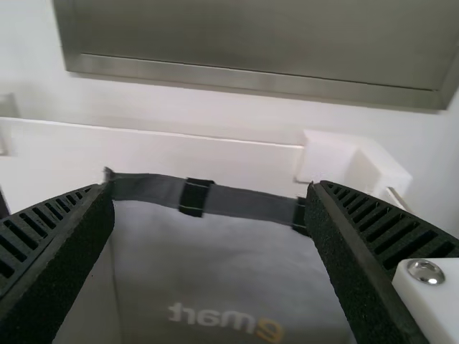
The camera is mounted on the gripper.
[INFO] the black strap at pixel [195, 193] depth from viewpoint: 11 inches.
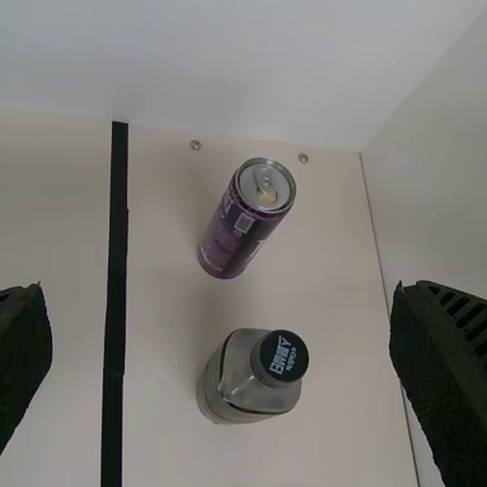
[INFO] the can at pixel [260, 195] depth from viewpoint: 17 inches.
